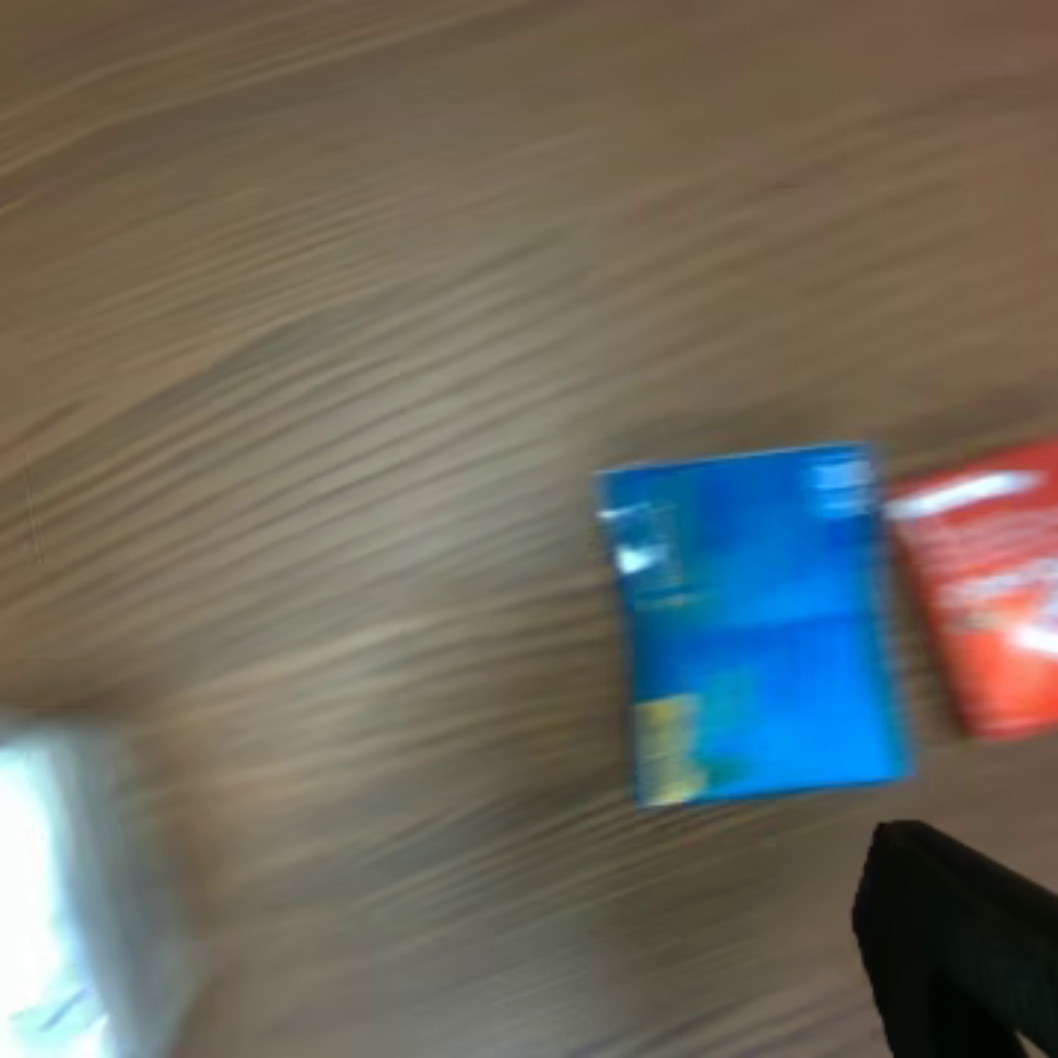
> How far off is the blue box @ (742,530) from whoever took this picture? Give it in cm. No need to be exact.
31 centimetres.
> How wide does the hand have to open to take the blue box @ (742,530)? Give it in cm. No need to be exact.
8 centimetres.
